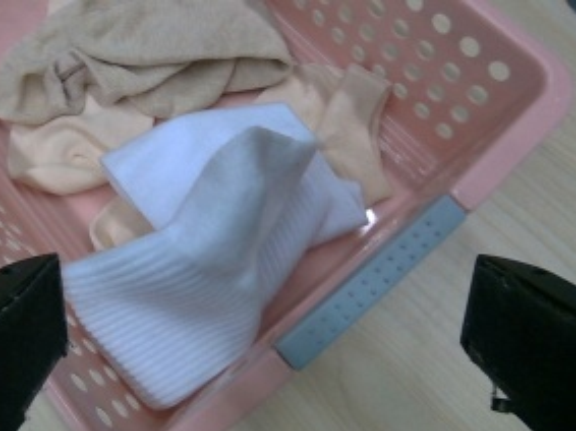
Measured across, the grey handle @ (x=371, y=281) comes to 1 cm.
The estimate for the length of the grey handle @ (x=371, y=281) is 8 cm.
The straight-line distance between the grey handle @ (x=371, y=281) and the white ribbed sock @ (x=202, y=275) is 6 cm.
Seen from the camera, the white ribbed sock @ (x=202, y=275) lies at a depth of 15 cm.
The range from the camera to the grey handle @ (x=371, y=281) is 14 cm.
